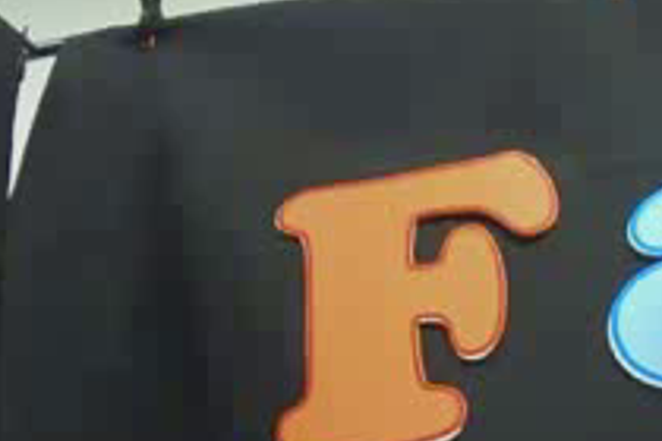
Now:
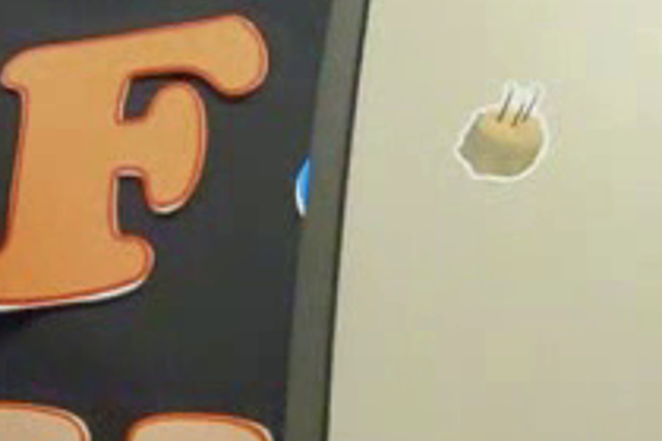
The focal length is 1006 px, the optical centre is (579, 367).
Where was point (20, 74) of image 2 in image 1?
[296, 217]
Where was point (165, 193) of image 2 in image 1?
[471, 340]
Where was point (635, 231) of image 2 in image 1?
out of view
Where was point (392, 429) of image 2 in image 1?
out of view
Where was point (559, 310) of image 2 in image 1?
out of view
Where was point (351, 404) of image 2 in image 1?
out of view
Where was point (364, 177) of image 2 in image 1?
out of view
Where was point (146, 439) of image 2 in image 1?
out of view
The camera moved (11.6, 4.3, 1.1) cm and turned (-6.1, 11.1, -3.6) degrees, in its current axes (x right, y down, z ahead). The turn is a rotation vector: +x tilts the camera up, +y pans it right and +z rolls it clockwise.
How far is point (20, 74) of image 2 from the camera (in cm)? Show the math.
Match in image 1: (296, 217)
Lens distortion: too large to triangulate
Depth by eye ≈ 86.7 cm
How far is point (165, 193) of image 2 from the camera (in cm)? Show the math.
Match in image 1: (471, 340)
Lens distortion: too large to triangulate
Depth by eye ≈ 87.1 cm
